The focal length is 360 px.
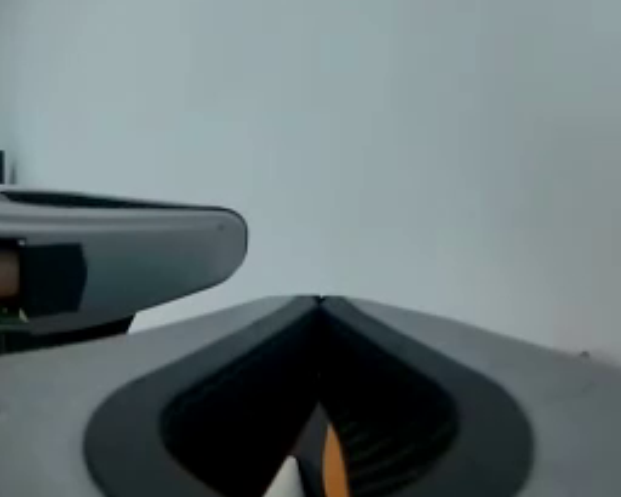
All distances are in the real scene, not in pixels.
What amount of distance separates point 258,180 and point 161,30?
42.7 cm

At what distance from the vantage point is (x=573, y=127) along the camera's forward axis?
0.387m

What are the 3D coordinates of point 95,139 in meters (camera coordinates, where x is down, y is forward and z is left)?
(-0.252, 0.868, 0.572)

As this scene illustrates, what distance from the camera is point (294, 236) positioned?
2.054 feet

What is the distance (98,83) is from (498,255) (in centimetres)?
98.7

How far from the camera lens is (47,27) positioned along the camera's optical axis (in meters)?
0.946

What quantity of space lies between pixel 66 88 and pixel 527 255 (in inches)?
47.70

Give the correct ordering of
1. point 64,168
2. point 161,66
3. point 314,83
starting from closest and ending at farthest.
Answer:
point 314,83
point 161,66
point 64,168

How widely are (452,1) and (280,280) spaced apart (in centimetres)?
52.9

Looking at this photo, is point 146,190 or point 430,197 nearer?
point 430,197

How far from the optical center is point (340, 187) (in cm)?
56.4

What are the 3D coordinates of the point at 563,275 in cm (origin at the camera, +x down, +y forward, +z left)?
(5.5, 44.3, -32.8)

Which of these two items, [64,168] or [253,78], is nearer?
[253,78]

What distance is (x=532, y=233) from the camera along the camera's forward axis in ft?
1.474

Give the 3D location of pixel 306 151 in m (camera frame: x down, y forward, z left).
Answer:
(-0.153, 0.577, 0.006)

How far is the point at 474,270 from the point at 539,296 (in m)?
0.096

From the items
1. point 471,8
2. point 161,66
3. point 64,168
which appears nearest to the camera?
point 471,8

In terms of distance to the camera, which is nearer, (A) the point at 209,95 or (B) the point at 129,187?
(A) the point at 209,95

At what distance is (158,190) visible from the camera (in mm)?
774

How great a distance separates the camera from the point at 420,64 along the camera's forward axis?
0.455 m

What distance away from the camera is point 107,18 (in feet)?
2.515

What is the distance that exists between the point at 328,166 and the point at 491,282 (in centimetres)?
29.2

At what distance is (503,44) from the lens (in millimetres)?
395
